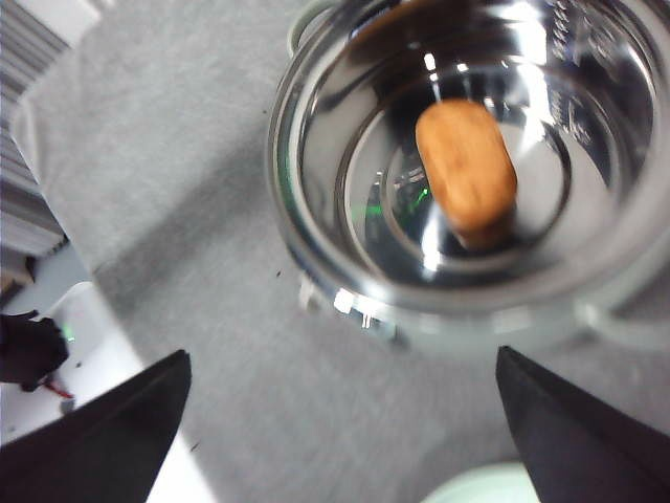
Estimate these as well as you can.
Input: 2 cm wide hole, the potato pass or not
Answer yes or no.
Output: No.
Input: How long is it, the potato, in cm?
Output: 10.8 cm.
